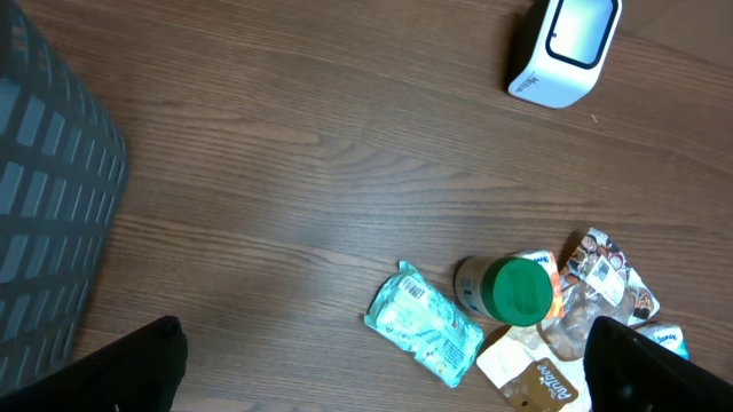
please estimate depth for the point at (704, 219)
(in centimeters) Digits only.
52.3
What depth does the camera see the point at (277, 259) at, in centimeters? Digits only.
39.0
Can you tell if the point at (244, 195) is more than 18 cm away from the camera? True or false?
True
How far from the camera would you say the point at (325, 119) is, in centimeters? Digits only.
41.8
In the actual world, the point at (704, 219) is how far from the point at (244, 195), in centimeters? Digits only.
62.3
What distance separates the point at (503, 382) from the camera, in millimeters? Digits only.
416
